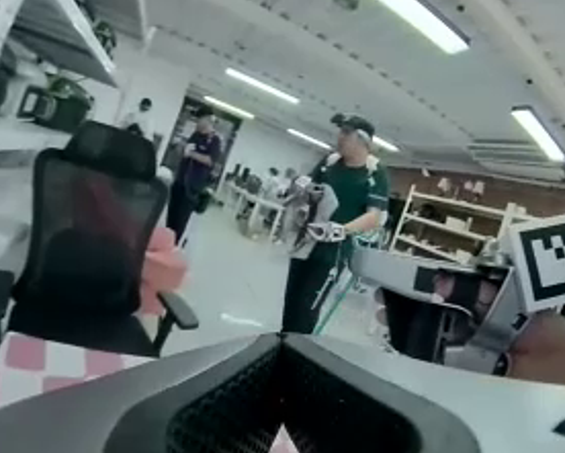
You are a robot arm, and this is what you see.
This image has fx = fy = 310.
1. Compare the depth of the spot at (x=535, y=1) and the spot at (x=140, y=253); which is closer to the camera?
the spot at (x=140, y=253)
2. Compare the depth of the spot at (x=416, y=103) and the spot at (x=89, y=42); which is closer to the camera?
the spot at (x=89, y=42)
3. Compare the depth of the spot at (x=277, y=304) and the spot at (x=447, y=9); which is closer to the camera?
the spot at (x=447, y=9)
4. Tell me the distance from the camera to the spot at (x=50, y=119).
about 121 centimeters
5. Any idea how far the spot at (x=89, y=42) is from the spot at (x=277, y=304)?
about 279 centimeters
